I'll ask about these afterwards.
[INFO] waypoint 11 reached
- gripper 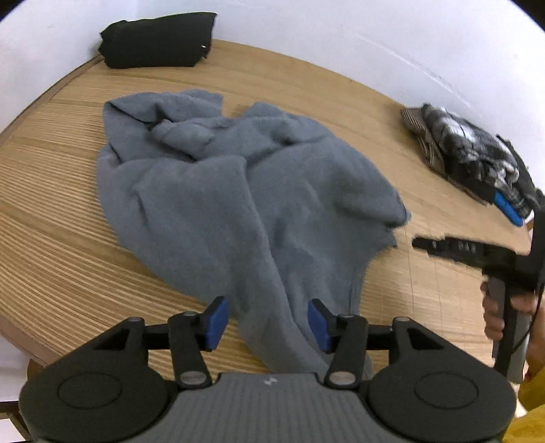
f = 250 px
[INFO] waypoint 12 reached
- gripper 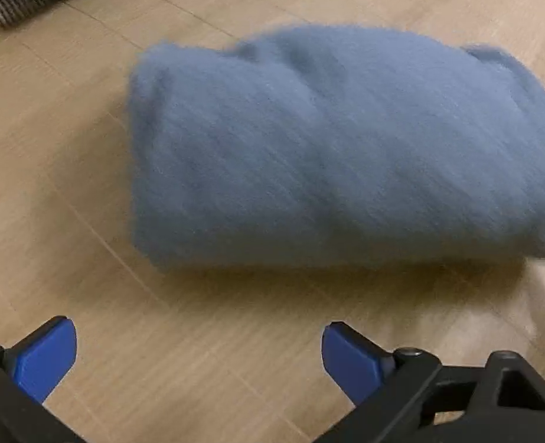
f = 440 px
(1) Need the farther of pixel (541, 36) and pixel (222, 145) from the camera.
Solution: pixel (541, 36)
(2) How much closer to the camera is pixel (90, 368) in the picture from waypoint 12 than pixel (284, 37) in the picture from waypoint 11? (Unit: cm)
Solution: 32.8 cm
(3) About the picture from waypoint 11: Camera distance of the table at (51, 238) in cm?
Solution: 16.2 cm
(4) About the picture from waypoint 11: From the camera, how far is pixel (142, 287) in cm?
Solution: 17.7 cm
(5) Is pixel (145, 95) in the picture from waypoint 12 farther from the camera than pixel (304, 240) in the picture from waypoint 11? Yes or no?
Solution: no
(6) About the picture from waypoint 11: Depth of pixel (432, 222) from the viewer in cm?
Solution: 31.7 cm
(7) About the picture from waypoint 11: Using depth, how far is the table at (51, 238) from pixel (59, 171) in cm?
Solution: 8.3 cm
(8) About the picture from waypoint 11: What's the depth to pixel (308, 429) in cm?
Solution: 4.2 cm
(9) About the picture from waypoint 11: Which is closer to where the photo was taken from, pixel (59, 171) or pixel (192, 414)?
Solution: pixel (192, 414)
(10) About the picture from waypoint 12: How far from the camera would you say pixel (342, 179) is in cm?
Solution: 19.0 cm
